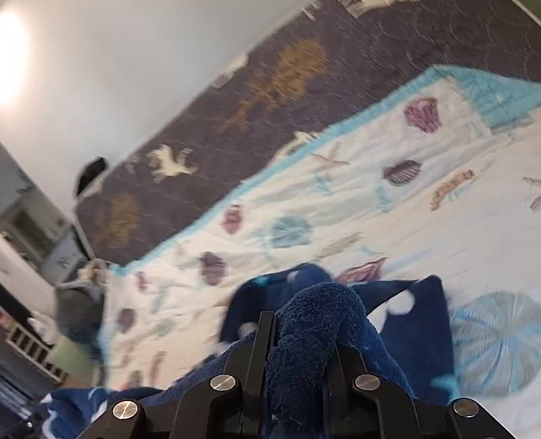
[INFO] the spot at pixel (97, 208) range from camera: 136 cm
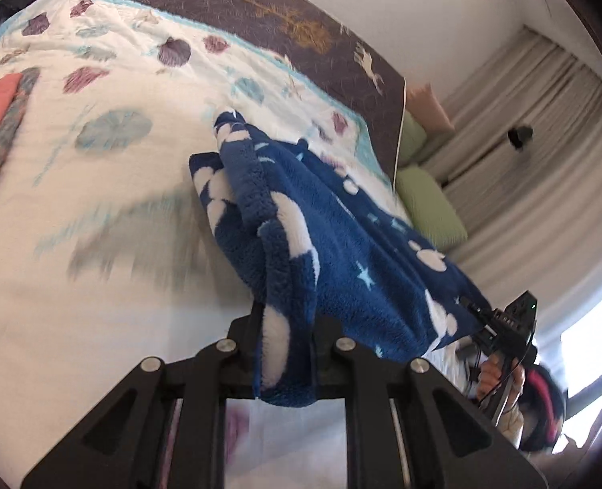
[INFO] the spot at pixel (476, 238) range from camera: 115 cm
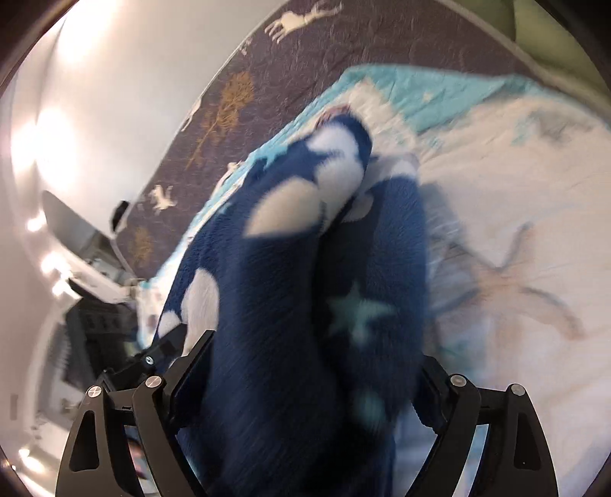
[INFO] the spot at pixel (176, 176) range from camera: 82 cm
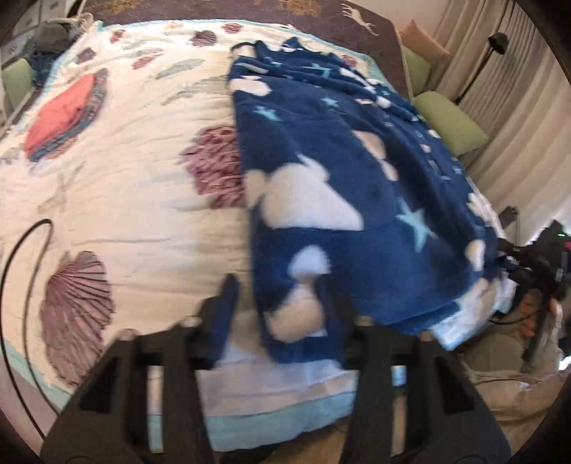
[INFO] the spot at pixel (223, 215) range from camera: 14 cm
